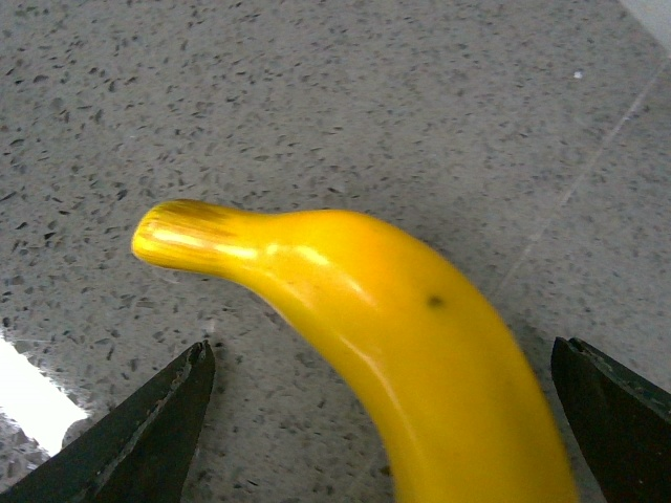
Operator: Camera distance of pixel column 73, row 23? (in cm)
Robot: 11.9cm.
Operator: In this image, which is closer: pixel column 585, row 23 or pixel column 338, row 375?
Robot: Pixel column 338, row 375.
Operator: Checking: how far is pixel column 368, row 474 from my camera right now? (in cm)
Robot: 10.9cm.
